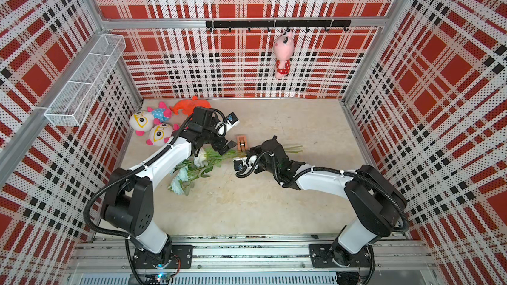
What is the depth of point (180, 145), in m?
0.59
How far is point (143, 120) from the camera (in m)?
1.05
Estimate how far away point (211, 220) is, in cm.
83.9
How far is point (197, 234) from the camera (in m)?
0.80
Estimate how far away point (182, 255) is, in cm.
74.6
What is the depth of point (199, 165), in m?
0.85
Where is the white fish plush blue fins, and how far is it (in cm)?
(140, 121), 104.6 cm
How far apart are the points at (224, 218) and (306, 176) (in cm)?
39.6
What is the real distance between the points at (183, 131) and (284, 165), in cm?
33.7
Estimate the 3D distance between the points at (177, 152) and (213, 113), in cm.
19.9
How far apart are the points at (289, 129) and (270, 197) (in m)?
0.37
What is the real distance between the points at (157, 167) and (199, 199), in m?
0.44
